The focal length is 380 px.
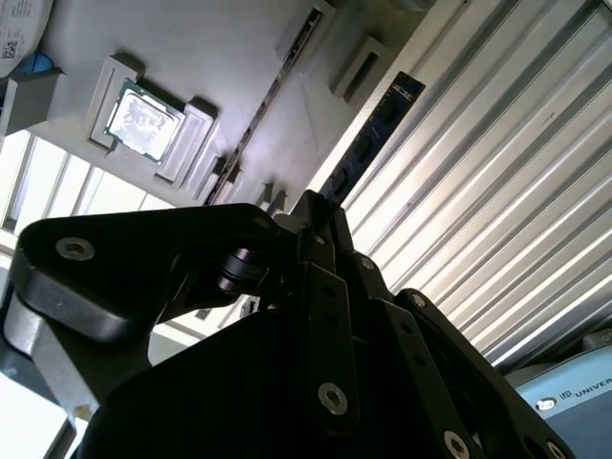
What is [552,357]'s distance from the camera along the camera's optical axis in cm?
34.8

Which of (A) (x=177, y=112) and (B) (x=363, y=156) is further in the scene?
(A) (x=177, y=112)

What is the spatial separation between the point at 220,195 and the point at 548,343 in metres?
0.32

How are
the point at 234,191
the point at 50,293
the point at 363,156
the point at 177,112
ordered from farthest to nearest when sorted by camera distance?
the point at 234,191, the point at 177,112, the point at 363,156, the point at 50,293

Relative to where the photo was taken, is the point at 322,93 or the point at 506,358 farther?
the point at 506,358

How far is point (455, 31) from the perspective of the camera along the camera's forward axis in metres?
0.21

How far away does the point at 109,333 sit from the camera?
0.07 metres

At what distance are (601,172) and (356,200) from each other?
17.0 centimetres

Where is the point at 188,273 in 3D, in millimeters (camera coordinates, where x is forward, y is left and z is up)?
(93, 29, -11)

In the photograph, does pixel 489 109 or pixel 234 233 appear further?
pixel 489 109

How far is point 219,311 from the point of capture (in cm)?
31.9

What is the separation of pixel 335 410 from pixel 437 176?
0.23 meters

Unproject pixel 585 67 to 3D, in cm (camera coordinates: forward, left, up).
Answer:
(22.5, -16.8, 9.7)

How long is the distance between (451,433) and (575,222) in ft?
0.92

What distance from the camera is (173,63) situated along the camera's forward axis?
0.21m

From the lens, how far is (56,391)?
0.223 feet

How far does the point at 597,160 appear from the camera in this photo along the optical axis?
254 mm

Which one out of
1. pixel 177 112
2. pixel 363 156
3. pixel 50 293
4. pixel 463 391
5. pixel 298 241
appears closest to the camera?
pixel 50 293

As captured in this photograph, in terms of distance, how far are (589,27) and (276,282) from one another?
0.784 ft

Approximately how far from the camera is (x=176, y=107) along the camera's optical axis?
22.4cm

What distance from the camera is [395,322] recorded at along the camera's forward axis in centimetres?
9.1

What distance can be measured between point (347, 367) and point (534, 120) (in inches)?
9.43

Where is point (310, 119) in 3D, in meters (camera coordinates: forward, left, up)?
(0.232, -0.003, 0.067)
